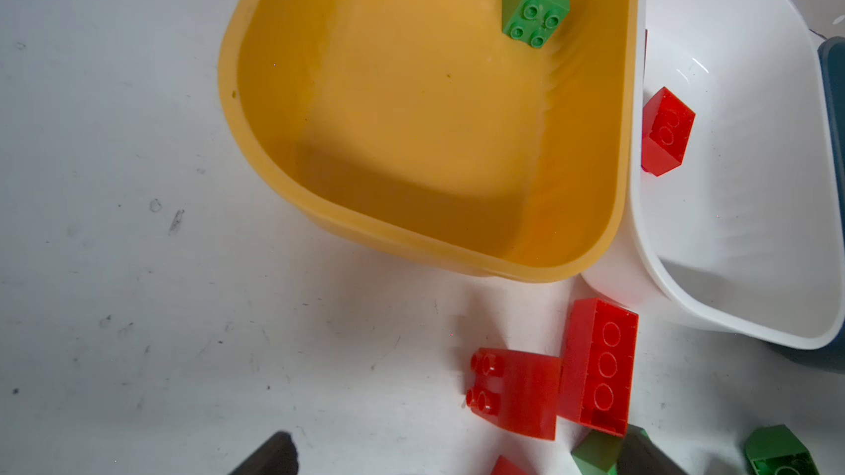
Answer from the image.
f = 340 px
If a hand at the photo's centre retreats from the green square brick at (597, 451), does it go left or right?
left

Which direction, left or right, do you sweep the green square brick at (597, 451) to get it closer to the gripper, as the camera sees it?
left

